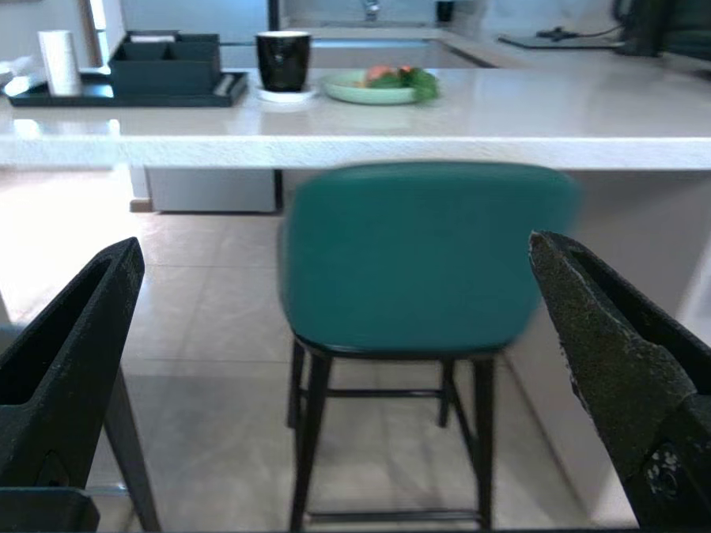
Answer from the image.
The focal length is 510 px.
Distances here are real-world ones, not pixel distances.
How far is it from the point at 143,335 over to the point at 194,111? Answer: About 104.1 cm apart.
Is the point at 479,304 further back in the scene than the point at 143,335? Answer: Nope
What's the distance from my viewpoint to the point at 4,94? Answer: I'd estimate 78.1 cm.
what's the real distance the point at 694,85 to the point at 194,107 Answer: Just about 87.8 cm.
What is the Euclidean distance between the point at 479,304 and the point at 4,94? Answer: Around 81.8 cm.
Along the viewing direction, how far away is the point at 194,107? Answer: Maybe 73.7 cm.
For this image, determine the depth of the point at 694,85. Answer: Roughly 97.7 cm.
